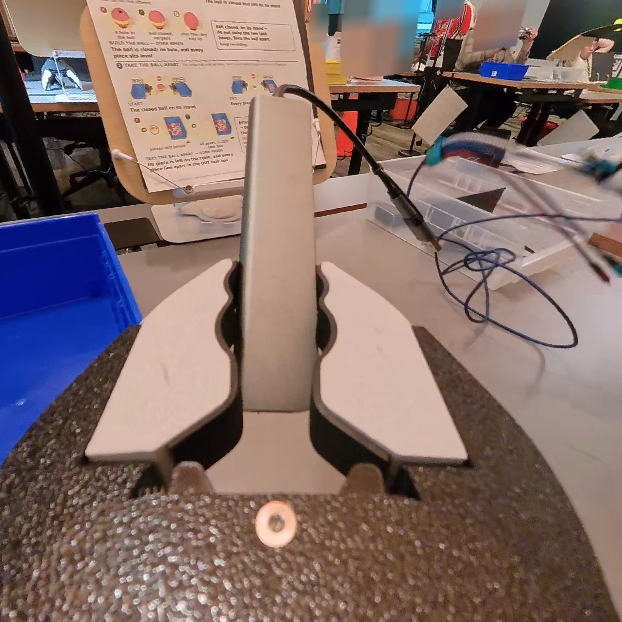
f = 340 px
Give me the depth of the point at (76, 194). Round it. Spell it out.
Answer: Two hundred twelve centimetres
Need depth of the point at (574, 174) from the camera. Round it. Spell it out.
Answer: Ninety-nine centimetres
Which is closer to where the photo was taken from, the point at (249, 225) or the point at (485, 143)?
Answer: The point at (249, 225)
